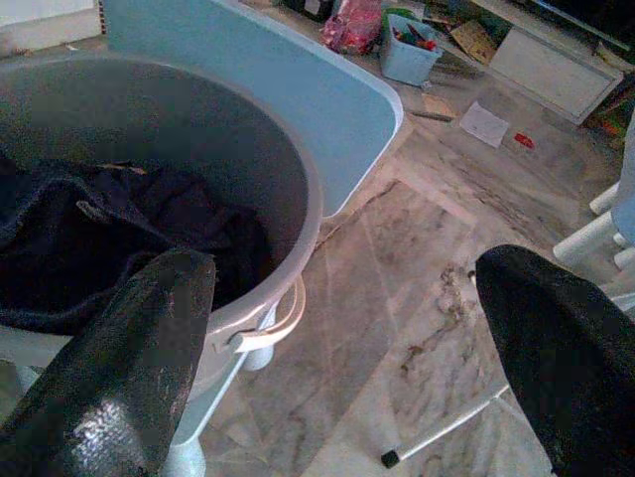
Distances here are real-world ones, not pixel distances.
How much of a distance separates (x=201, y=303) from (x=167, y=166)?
433 millimetres

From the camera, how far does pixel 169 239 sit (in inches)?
12.20

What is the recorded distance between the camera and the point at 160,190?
37.5cm

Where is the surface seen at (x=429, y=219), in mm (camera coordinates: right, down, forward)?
(347, -44, 1264)

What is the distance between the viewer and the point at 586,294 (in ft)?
0.233

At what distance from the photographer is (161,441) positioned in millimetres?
72

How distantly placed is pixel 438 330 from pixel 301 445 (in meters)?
0.449

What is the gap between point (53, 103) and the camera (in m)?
0.396

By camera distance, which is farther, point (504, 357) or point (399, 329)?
point (399, 329)

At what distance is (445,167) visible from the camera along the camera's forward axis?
145.9 centimetres

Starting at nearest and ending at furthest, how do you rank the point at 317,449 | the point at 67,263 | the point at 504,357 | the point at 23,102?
the point at 504,357 → the point at 67,263 → the point at 23,102 → the point at 317,449

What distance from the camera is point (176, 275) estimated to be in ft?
0.264

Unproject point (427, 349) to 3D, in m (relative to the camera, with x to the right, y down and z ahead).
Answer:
(0.264, 0.281, 0.976)

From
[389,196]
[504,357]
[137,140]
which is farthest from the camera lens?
[389,196]

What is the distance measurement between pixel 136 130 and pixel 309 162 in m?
0.221

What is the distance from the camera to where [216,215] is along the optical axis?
38.8 cm

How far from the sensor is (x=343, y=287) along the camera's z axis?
101.2cm

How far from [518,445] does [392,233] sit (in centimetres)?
59.6

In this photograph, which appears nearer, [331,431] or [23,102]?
[23,102]

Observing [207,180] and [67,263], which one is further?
[207,180]

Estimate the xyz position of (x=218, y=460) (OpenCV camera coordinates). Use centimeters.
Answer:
(-17.7, 40.3, 71.4)

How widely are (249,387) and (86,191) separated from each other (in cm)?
62.6

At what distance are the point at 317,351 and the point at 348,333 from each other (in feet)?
0.300
